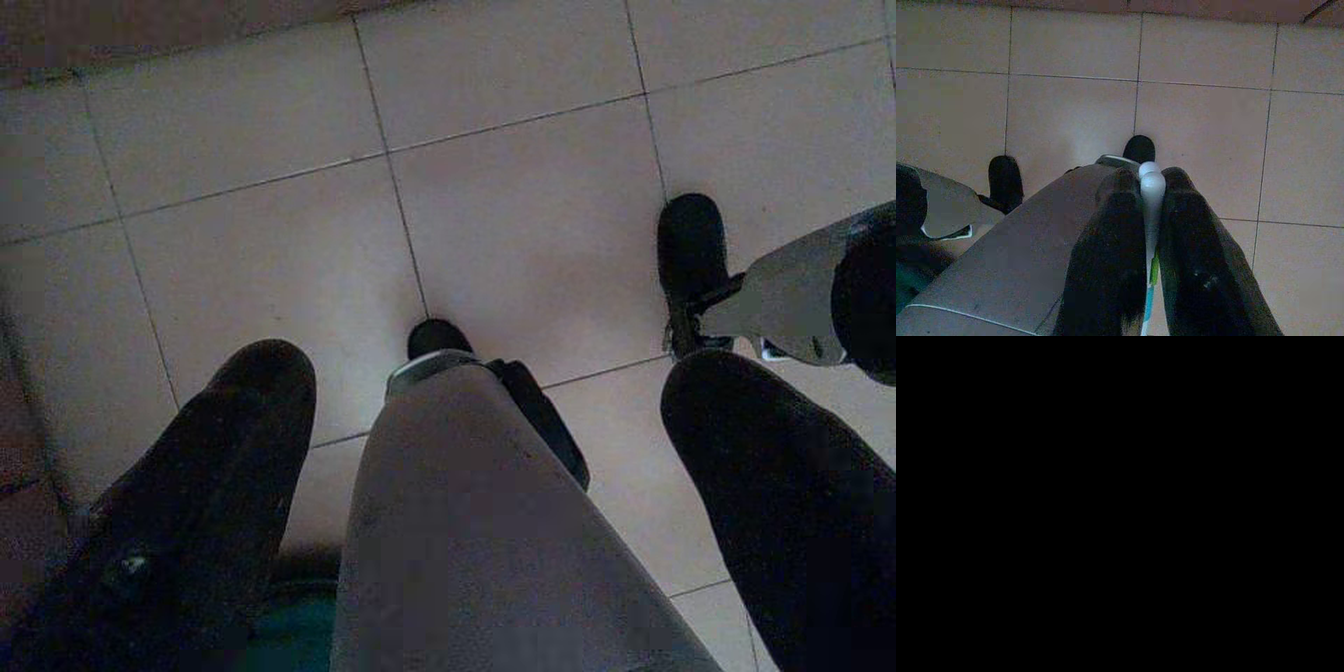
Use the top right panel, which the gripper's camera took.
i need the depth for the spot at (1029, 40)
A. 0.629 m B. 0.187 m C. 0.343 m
A. 0.629 m

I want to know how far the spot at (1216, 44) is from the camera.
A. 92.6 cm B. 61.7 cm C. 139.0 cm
B. 61.7 cm

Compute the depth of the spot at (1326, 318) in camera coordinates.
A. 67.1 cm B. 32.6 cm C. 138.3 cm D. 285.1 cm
A. 67.1 cm

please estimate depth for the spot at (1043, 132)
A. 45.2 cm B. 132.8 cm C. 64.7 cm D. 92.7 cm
C. 64.7 cm

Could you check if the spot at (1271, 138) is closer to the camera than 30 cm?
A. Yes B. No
B. No

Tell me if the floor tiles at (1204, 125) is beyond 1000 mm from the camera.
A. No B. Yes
A. No

